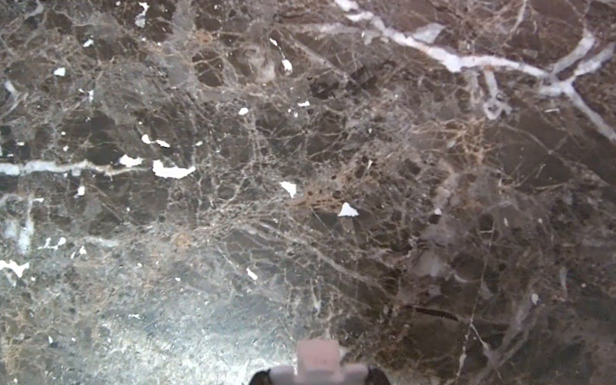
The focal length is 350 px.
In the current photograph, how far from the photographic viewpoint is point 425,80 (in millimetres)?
157

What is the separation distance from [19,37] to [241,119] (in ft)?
0.431

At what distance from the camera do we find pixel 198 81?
17.2 centimetres

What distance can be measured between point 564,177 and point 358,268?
94mm

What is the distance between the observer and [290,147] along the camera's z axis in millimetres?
163

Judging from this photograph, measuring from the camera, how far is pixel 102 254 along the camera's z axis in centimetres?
17.2

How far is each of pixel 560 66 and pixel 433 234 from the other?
88mm

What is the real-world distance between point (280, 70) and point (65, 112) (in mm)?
113

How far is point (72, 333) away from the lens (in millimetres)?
171

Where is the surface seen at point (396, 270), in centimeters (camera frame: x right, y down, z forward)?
(3.9, 3.1, 15.2)

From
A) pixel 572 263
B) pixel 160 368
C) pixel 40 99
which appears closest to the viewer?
pixel 572 263

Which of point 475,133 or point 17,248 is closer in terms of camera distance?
point 475,133

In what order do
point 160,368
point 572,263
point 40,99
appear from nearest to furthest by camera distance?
point 572,263 < point 160,368 < point 40,99

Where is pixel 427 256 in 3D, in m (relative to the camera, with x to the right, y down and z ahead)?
(0.052, 0.026, 0.151)

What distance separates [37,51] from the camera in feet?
0.612

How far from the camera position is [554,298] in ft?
0.468

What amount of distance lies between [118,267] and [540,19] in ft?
0.723

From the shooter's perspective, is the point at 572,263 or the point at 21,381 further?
the point at 21,381

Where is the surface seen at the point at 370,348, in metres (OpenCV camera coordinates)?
(0.027, 0.062, 0.151)

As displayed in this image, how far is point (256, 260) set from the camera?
0.528 ft

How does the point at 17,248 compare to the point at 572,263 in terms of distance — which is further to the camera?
the point at 17,248

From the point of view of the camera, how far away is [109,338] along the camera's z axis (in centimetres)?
16.8

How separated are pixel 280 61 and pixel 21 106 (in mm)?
138
